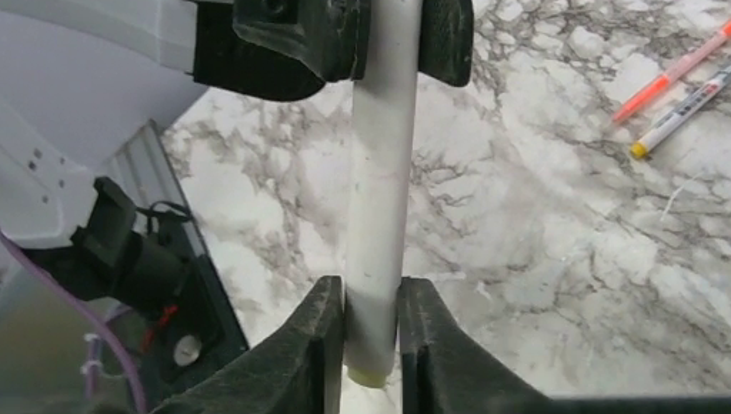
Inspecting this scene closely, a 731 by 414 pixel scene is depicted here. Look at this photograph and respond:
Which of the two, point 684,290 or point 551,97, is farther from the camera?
point 551,97

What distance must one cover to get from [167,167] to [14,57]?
0.201 meters

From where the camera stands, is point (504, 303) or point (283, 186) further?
point (283, 186)

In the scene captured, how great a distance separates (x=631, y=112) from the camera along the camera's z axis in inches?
16.43

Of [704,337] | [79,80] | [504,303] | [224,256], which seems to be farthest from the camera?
[79,80]

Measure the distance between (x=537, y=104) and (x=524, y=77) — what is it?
33 mm

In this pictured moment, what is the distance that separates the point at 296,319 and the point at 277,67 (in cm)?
20.1

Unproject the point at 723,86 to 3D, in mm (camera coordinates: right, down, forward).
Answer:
(233, -79, 388)

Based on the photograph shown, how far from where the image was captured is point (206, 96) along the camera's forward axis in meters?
0.774

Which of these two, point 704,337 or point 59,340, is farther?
point 59,340

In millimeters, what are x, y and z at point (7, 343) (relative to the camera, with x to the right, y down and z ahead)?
(-414, 158, 740)

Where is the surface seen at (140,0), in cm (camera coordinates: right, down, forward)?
(-9.8, -9.0, 27.6)

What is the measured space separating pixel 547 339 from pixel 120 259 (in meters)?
0.355

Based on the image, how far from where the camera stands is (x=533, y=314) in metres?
0.390

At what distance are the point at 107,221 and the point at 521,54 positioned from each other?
368 millimetres

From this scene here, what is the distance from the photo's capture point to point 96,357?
2.043ft

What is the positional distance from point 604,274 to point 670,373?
72 mm

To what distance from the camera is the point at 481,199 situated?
45.8 cm

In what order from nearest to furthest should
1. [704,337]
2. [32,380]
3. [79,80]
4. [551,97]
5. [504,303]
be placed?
[704,337] → [504,303] → [551,97] → [32,380] → [79,80]

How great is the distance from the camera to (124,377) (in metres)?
0.583

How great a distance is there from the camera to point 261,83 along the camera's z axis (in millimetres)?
301

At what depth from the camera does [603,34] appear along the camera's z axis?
0.470 meters

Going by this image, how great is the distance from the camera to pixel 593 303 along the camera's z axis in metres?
0.371
